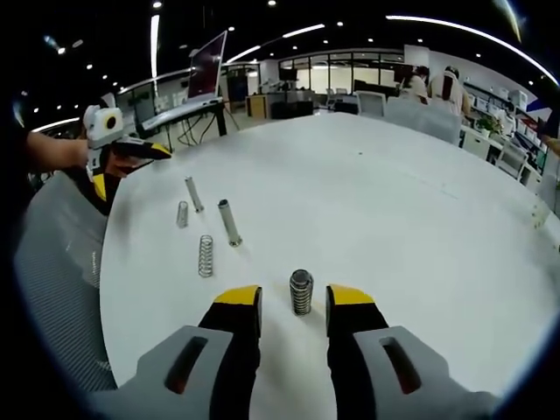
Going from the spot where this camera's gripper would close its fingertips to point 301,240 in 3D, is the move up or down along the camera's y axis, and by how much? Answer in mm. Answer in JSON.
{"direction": "up", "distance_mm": 23}

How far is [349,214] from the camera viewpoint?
0.803 ft

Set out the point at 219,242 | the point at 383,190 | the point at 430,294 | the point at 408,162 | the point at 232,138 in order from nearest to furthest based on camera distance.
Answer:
the point at 430,294, the point at 219,242, the point at 383,190, the point at 408,162, the point at 232,138

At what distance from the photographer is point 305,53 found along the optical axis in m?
4.55

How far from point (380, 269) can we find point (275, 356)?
132mm

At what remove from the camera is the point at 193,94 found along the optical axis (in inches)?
22.86

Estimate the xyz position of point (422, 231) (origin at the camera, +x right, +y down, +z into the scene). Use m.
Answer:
(0.184, 0.034, 0.203)

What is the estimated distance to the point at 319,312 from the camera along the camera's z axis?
140 millimetres

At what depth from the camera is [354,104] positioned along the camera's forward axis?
148.55 inches

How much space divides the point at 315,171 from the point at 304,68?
6397 mm

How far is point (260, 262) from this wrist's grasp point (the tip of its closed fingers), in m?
0.07

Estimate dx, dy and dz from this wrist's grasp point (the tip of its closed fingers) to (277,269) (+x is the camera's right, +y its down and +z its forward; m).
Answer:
(-0.013, 0.003, 0.056)

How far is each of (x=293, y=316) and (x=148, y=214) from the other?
301 millimetres

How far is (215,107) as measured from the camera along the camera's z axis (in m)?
0.49

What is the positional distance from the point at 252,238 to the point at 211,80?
54.3cm

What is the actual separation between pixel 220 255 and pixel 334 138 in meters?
0.49

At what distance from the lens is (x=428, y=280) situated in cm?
14.5

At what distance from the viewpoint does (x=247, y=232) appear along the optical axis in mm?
229

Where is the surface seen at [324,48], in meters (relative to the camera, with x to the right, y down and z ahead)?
(1.184, -5.003, 4.216)

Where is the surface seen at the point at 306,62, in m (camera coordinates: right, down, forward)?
(0.654, -4.735, 4.755)

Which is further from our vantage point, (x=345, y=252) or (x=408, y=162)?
(x=408, y=162)

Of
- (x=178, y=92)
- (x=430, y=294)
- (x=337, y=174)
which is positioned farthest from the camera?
(x=178, y=92)

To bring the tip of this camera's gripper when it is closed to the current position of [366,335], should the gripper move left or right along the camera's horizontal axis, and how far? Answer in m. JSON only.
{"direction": "right", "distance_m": 0.027}

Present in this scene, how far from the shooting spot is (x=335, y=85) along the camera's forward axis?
4.80 meters

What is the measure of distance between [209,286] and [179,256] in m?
0.07

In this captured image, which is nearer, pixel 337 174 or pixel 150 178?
pixel 337 174
